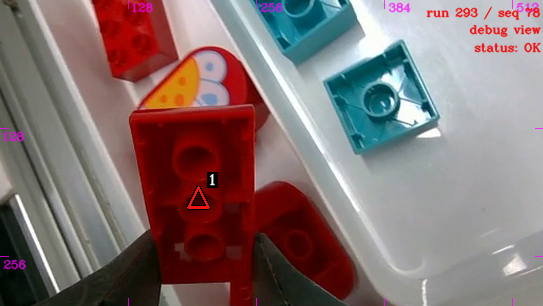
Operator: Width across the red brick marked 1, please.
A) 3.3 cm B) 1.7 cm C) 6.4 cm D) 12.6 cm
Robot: A
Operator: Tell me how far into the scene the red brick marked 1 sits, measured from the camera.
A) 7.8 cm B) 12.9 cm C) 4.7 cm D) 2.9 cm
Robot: B
